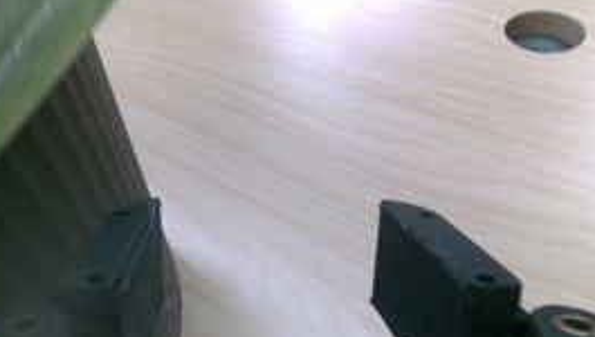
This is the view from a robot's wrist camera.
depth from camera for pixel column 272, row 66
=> 373 mm or so.
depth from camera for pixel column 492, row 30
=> 382 mm or so.
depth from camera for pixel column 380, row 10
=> 410 mm or so.
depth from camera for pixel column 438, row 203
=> 283 mm or so.
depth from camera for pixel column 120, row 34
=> 419 mm or so.
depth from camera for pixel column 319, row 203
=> 287 mm or so.
